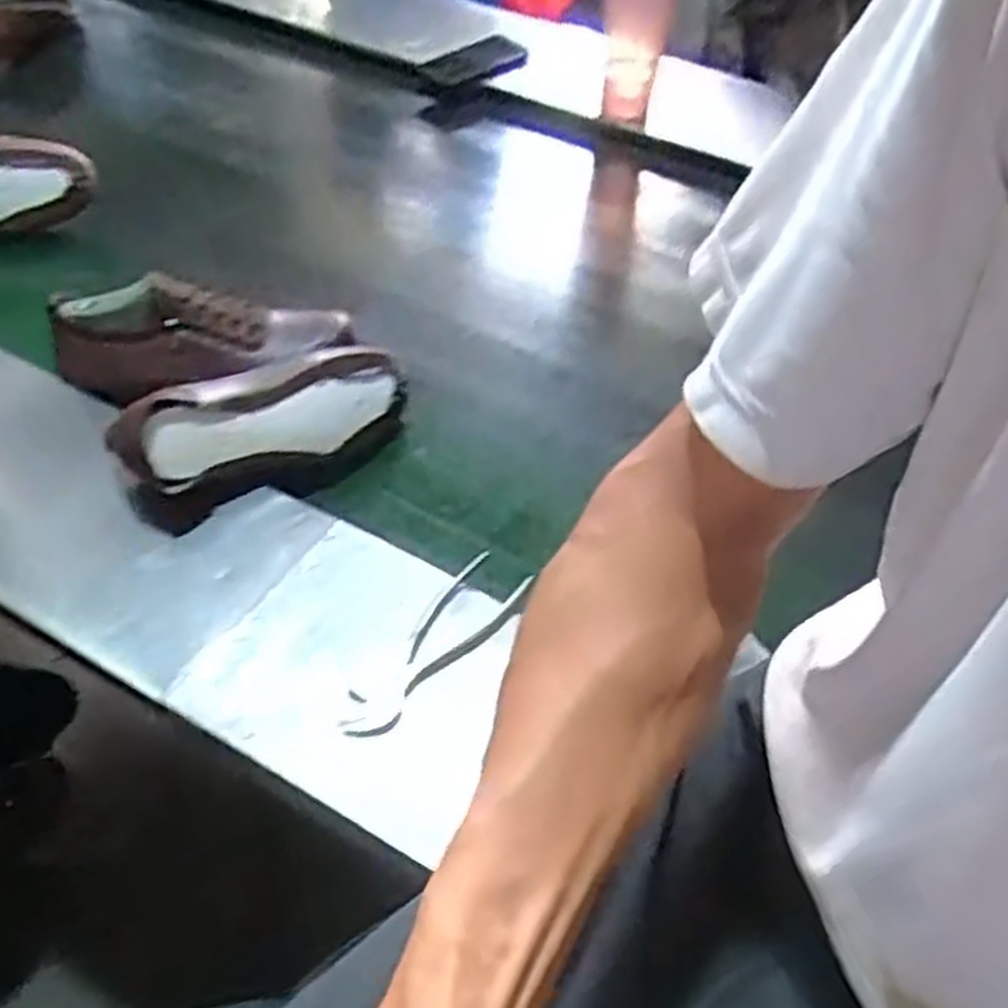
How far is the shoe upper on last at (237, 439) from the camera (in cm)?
85.3
